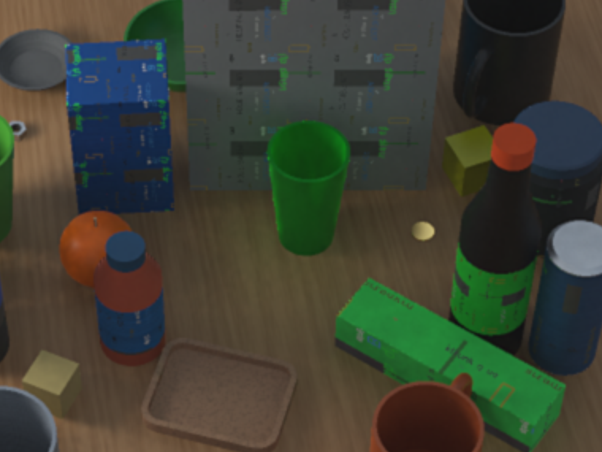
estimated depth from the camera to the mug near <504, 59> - 5.4 ft
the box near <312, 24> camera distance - 5.0 ft
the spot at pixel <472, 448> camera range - 4.7 ft
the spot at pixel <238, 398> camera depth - 5.0 ft
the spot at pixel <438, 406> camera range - 4.8 ft
